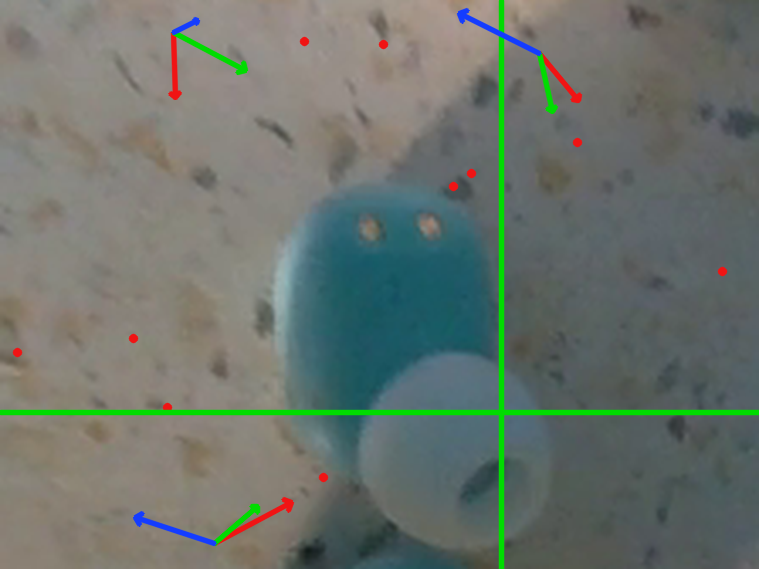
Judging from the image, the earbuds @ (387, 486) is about 2.5 centimetres long.
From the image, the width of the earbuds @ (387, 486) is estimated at 1.5 centimetres.
